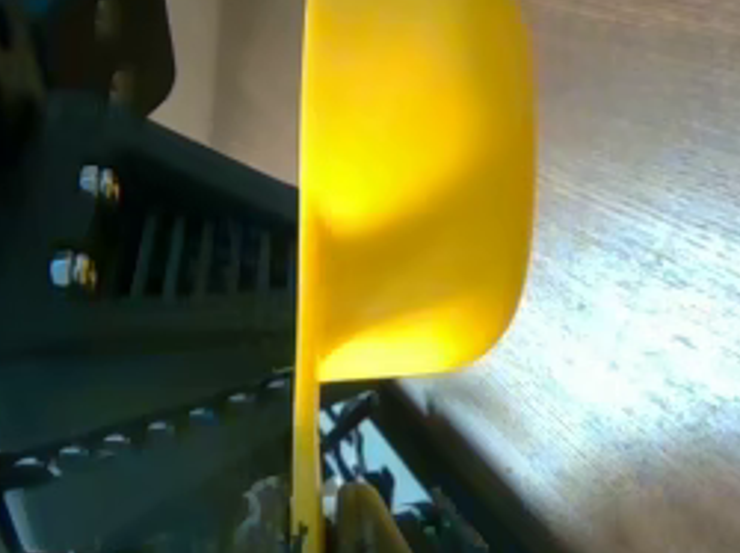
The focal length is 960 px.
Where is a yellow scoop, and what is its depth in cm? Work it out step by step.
Pixel: (401, 172)
Endpoints: (301, 247), (529, 253)
Span in pixels = √((529 − 301)² + (253 − 247)²) = 228 px
True span ≈ 2.7 cm
Distance from the camera = focal length × true span ÷ span in pixels = 960 × 2.7 ÷ 228 = 11.4 cm
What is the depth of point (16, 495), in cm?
14.1
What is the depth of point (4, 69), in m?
0.154
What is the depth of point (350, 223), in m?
0.104
